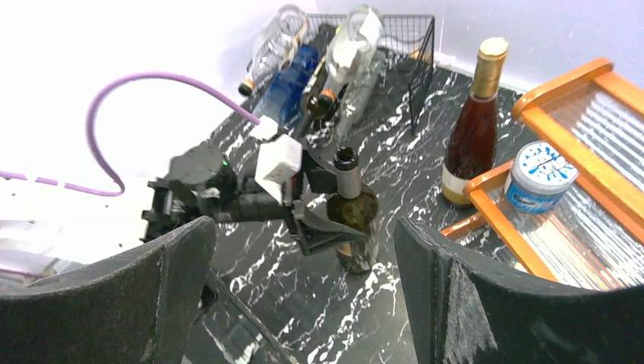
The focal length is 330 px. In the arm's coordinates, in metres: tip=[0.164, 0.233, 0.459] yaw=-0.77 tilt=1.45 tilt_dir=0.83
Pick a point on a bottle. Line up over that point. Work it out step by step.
Bottle: at (470, 151)
Going straight down, the gripper lands at: (390, 345)
Gap right in the picture ≈ 0.157 m
Gap up in the picture ≈ 0.230 m
Picture right, in the arm's axes = (cos(yaw), sin(yaw)) = (cos(-0.77), sin(-0.77)) = (0.718, -0.696)
Picture up, in the arm's axes = (-sin(yaw), cos(yaw)) = (0.696, 0.718)
Move = gap right · picture right + gap up · picture up = 0.157 · (0.718, -0.696) + 0.230 · (0.696, 0.718) = (0.273, 0.056) m
New position = tip + move = (0.164, 0.233) + (0.273, 0.056) = (0.437, 0.289) m
Length of the move = √(0.273² + 0.056²) = 0.279 m
Lined up before moving (within 0.02 m)? 0.279 ≥ 0.02, so no
